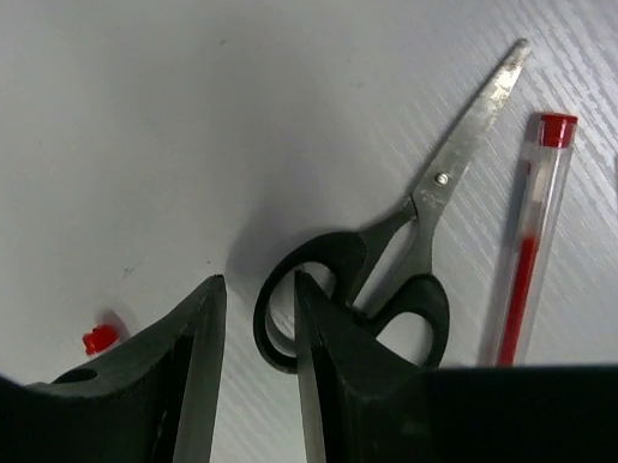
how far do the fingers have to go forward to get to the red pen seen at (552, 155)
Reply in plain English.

Still 0.5 inches.

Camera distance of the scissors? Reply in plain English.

About 5.6 inches.

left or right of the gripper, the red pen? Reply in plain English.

I'm going with right.

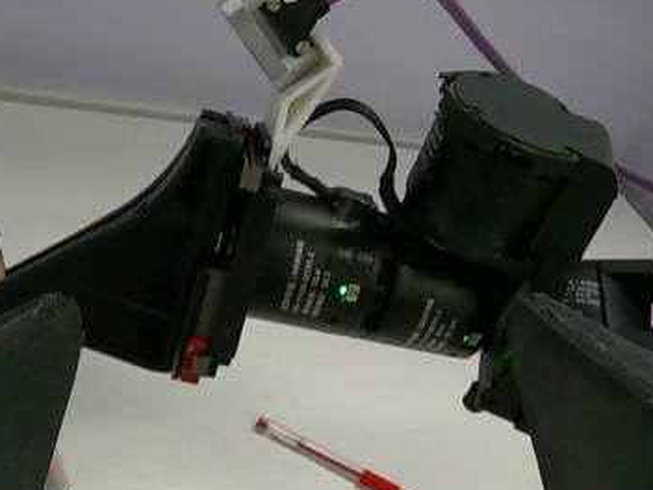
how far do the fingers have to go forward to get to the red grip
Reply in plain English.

Still 4.2 inches.

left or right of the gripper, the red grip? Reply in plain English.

I'm going with right.

